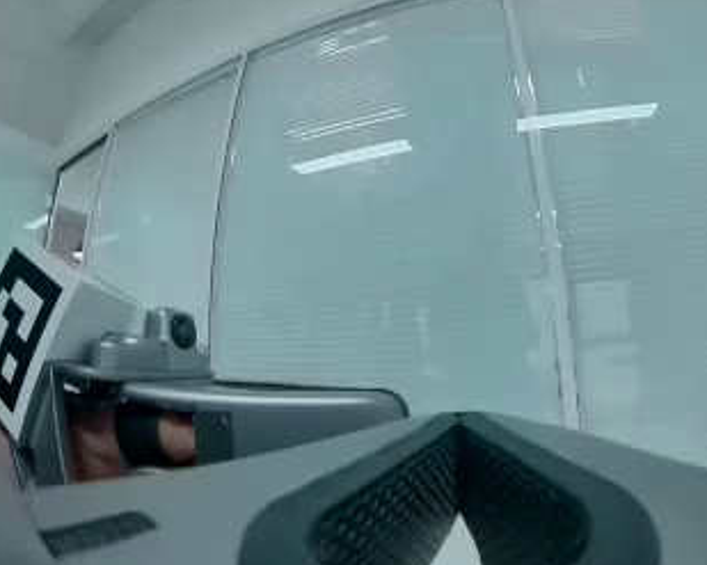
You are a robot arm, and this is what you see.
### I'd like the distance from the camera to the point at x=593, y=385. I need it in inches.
24.8 inches

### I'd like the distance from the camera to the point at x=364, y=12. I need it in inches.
40.8 inches

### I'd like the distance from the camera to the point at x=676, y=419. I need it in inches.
20.9 inches

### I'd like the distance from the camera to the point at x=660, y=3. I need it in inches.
22.3 inches

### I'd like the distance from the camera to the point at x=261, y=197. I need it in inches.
43.5 inches

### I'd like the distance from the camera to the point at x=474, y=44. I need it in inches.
33.1 inches

